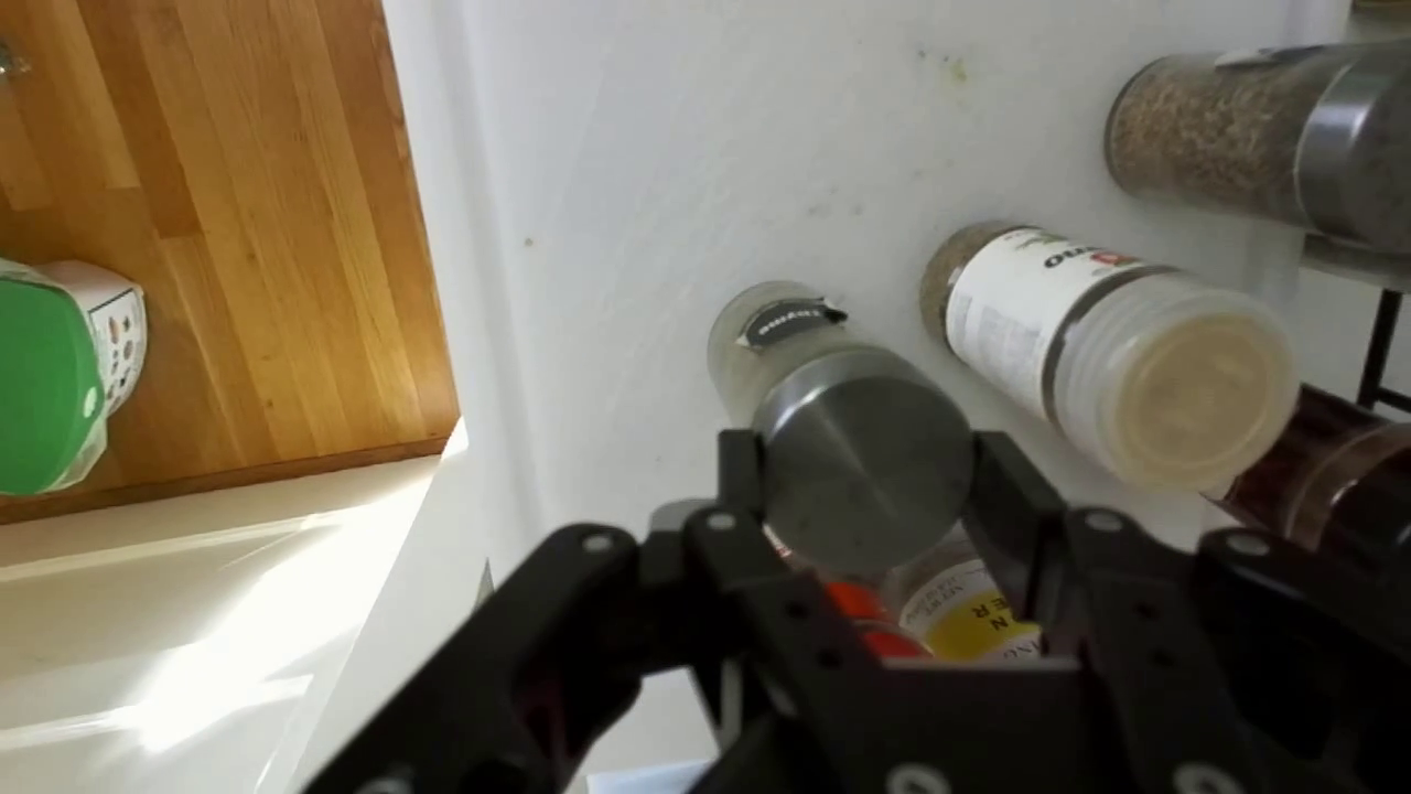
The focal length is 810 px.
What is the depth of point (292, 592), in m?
0.959
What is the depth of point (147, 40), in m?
1.036
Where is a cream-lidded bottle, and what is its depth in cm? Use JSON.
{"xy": [1180, 381], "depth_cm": 16.3}
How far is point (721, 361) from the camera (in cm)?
23.1
